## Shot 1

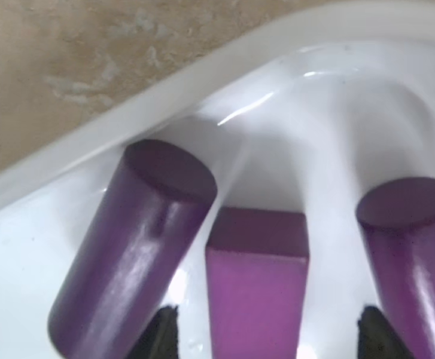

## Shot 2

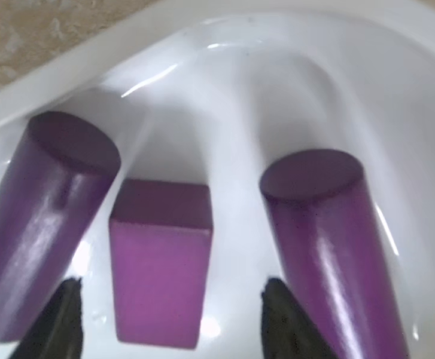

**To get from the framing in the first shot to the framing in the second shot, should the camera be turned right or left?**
right

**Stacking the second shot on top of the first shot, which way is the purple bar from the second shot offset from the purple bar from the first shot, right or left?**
left

